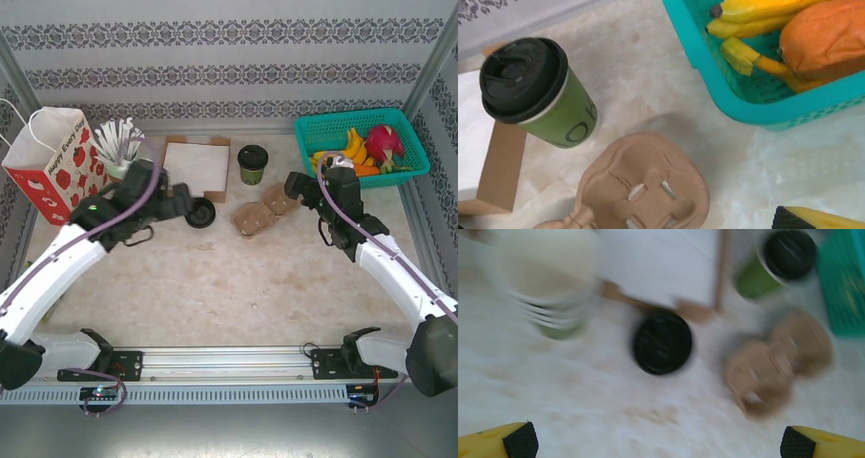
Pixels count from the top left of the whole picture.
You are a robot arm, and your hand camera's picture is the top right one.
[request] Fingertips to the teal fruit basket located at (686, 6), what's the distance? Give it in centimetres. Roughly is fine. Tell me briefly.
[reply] 22 cm in a straight line.
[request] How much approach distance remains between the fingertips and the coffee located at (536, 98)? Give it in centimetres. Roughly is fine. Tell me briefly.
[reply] 18 cm or so.
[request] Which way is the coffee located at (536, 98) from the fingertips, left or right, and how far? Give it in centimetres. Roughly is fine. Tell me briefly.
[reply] 6 cm to the left or so.
